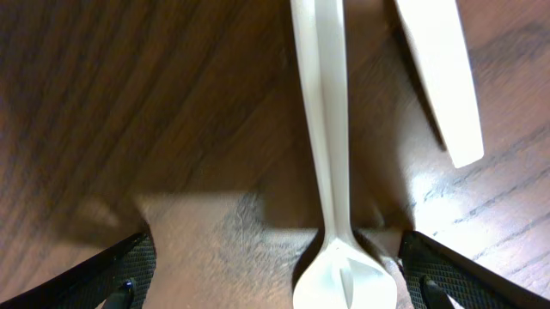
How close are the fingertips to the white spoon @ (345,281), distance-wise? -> ~2.8 cm
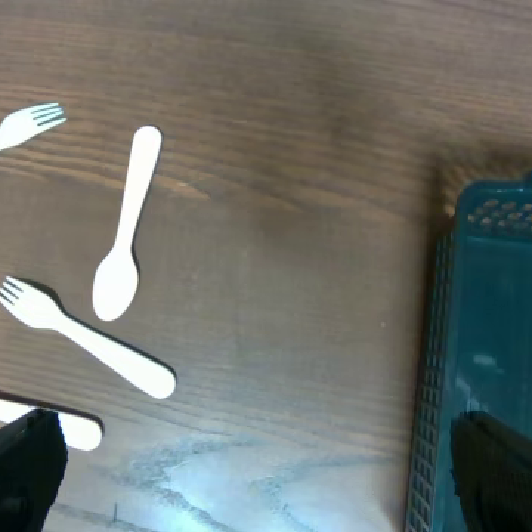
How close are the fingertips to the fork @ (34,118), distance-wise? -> ~38.7 cm
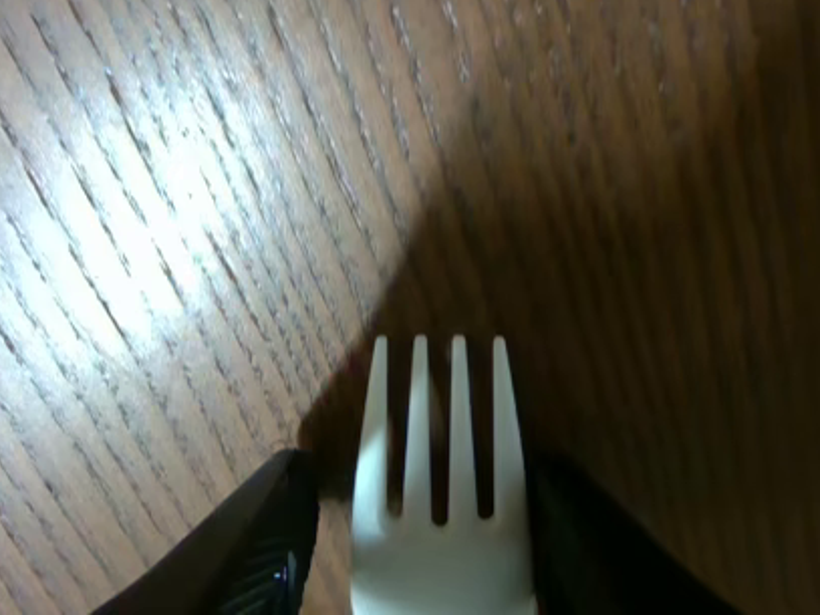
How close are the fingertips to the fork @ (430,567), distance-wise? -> ~1.6 cm
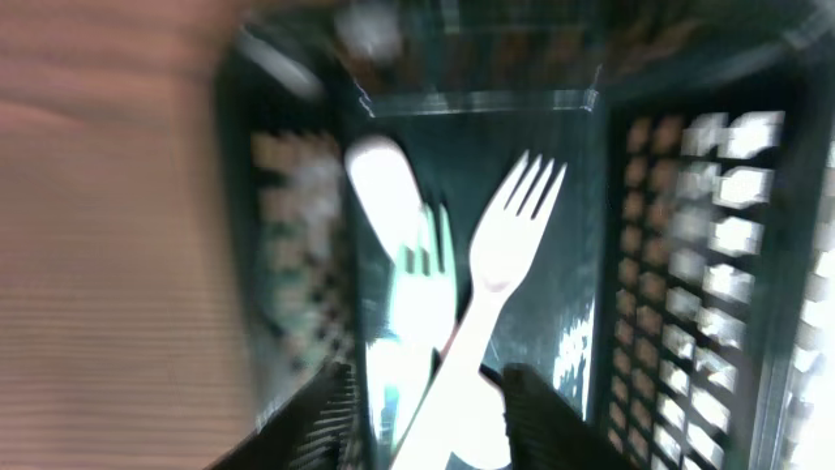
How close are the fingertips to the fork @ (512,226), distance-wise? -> ~9.4 cm
